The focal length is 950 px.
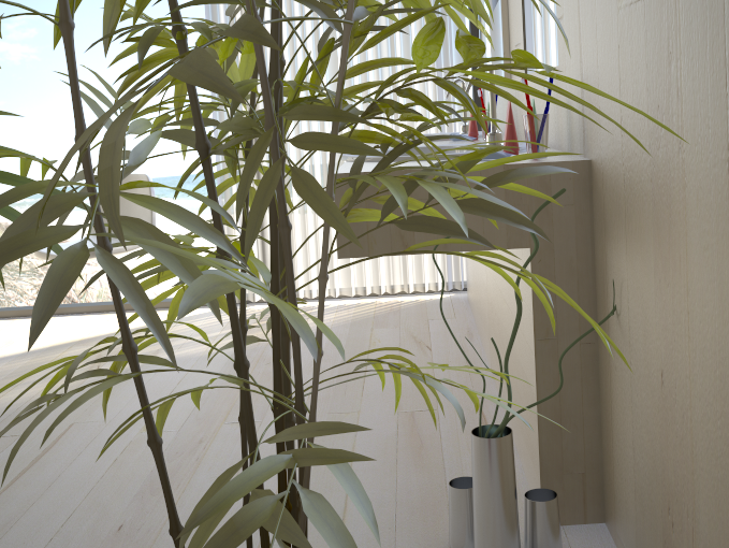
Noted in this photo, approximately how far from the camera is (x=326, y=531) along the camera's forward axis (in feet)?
2.25

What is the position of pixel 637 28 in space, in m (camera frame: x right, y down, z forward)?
(0.43, -0.39, 1.46)

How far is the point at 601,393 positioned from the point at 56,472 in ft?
4.81

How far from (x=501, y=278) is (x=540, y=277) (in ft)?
5.82

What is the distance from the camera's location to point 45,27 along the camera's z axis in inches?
552

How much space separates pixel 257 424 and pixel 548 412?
3.66ft

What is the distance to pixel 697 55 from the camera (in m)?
1.17

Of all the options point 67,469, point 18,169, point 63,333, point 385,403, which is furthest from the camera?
point 18,169

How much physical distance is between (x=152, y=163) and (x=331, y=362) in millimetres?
11783

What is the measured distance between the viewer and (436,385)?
0.92 meters

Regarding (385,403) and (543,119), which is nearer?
(543,119)

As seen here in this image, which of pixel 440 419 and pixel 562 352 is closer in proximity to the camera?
pixel 562 352

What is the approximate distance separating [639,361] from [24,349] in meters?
3.05

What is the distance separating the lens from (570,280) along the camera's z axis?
196 cm

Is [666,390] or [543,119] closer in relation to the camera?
[666,390]

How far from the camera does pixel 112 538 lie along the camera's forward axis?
218 cm

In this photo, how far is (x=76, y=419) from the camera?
10.0ft

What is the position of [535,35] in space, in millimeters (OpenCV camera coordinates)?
(483, -673, 2624)

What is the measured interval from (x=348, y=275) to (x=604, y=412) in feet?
8.60

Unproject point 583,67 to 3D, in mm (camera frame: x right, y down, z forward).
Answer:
(455, -429, 1924)

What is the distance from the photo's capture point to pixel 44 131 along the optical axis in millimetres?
14227

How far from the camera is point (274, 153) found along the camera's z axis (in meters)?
0.77

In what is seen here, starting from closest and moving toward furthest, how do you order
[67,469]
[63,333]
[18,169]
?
[67,469], [63,333], [18,169]
